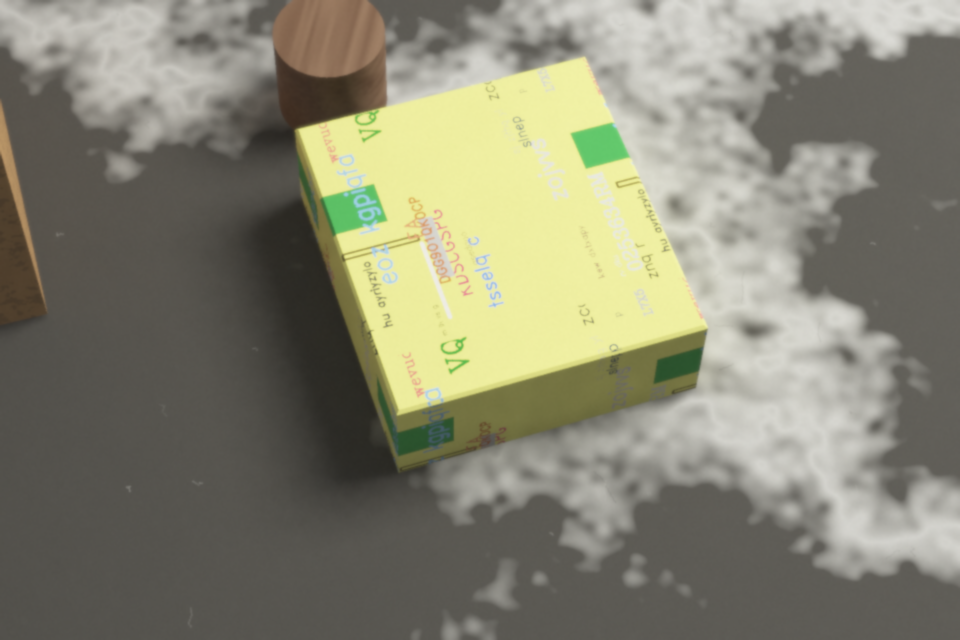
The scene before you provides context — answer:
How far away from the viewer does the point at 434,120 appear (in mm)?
527

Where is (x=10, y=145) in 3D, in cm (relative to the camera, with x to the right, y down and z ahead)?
(-12.1, -4.5, 55.6)

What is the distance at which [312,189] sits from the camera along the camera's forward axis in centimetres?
52.3

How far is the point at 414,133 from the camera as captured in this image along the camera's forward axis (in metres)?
0.525

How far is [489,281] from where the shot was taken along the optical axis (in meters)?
0.502

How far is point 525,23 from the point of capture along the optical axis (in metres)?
0.581

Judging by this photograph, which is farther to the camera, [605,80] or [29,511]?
[605,80]

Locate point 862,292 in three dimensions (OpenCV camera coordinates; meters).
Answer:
(0.096, -0.007, 0.537)

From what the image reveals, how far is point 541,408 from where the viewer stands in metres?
0.504

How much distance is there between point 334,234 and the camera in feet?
1.670

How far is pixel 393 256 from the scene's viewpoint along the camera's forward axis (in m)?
0.506

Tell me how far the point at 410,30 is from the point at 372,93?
0.037 meters

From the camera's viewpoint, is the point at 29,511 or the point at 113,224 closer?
the point at 29,511

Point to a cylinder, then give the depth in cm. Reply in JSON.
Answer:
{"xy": [329, 60], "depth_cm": 53.9}

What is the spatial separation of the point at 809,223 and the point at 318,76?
130 millimetres

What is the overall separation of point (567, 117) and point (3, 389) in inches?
5.98

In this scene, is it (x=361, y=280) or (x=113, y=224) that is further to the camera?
(x=113, y=224)

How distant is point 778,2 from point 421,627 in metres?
0.208
